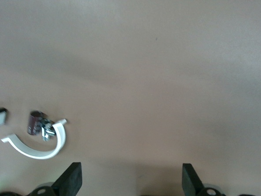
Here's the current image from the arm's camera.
Tell me how much farther the gripper must advance to line up with the white curved strip @ (40, 155).

The white curved strip @ (40, 155): 31.8cm.

Tell me how much farther the gripper must advance to line up with the small dark clip @ (35, 123).

The small dark clip @ (35, 123): 27.4cm.

lateral offset of the small dark clip @ (35, 123) from the gripper fingers?

Probably 26.5cm to the left.

In image terms, is the white curved strip @ (40, 155) left of the end effector?

yes

